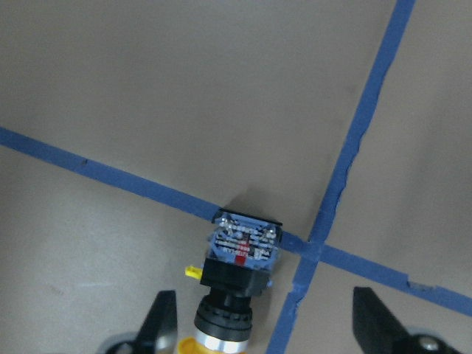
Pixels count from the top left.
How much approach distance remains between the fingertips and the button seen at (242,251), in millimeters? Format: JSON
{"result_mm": 5}

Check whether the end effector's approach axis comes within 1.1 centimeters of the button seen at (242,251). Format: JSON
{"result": false}

